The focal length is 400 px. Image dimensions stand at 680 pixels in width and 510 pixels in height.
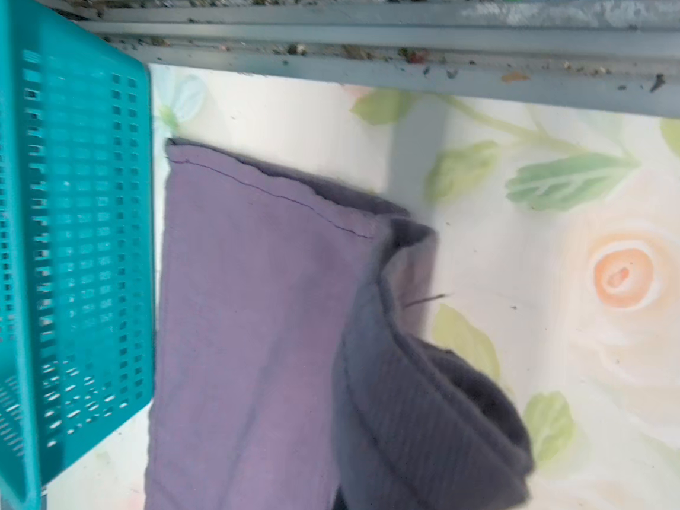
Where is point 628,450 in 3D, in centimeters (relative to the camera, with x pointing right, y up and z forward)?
(12.3, -7.8, 16.6)

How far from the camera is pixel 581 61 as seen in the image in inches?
7.00

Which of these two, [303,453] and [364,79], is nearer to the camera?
[364,79]

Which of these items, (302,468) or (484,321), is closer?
(484,321)

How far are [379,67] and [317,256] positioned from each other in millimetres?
114

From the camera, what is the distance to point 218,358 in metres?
0.330

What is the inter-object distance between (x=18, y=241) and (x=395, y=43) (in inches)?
10.17

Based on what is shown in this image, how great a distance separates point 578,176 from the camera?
0.165 metres

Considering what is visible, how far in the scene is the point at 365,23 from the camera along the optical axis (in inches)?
10.11

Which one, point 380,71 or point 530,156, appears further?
point 380,71

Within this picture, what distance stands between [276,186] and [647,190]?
0.660ft

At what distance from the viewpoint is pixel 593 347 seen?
169mm

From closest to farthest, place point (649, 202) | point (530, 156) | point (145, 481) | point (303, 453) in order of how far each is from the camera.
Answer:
point (649, 202), point (530, 156), point (303, 453), point (145, 481)

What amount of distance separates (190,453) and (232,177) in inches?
9.39

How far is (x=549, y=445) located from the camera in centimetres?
18.5

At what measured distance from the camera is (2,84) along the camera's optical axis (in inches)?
9.61

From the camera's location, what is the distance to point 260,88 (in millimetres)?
269

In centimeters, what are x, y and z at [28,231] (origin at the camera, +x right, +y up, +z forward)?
(-20.0, 1.5, 26.9)

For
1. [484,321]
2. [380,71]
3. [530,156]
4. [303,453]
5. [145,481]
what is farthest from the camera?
[145,481]

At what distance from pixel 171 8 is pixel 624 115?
0.399 meters

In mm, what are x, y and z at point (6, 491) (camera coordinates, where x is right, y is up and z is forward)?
(-257, -170, 332)

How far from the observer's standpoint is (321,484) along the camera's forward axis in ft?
0.898

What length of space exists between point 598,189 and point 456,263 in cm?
7.0
